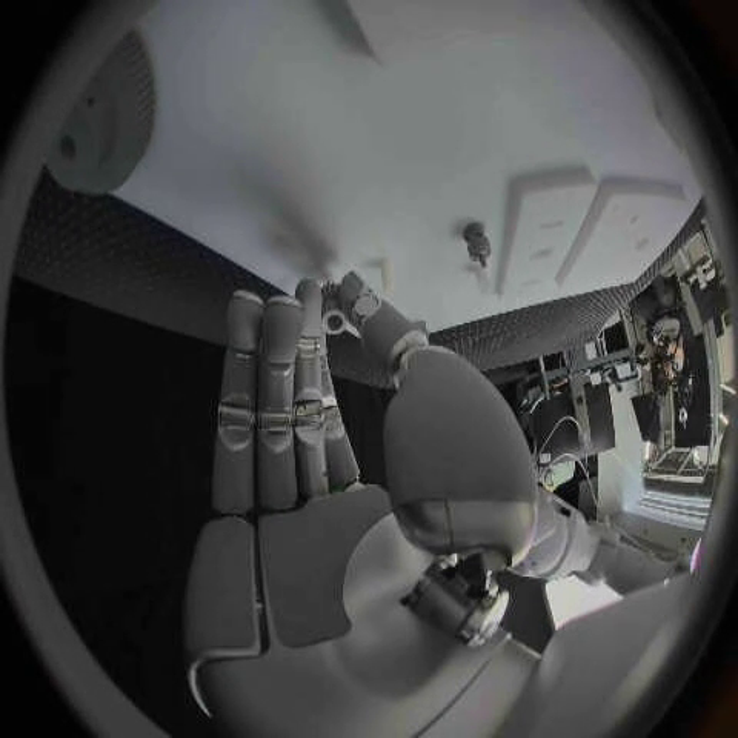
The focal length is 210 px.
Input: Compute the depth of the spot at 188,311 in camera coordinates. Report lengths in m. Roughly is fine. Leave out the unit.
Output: 0.15
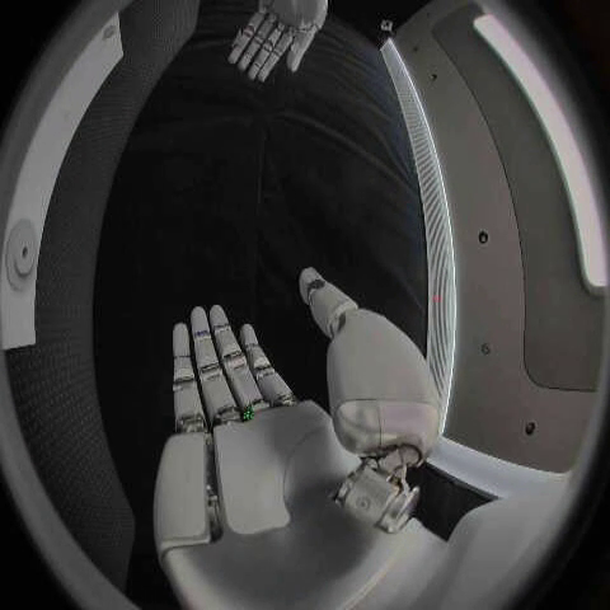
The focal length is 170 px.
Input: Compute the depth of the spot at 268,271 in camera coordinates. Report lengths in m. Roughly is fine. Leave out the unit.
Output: 0.60
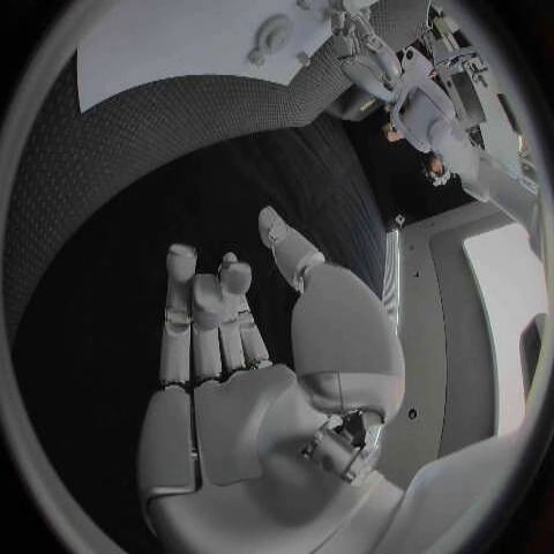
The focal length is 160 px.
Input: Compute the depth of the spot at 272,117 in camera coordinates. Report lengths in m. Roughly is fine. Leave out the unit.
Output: 0.38
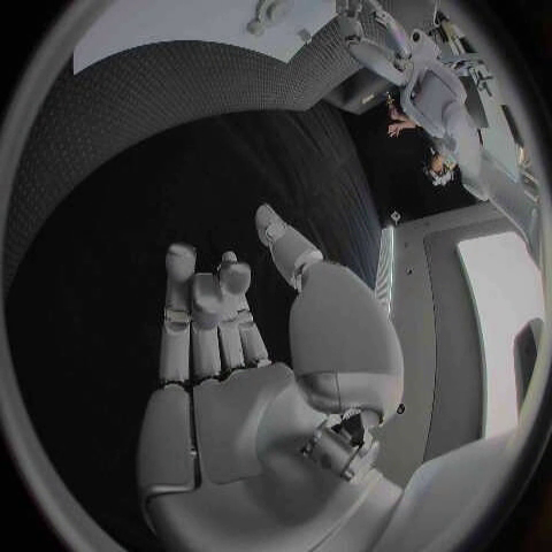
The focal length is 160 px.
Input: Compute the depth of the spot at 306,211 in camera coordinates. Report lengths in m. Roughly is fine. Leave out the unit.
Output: 1.11
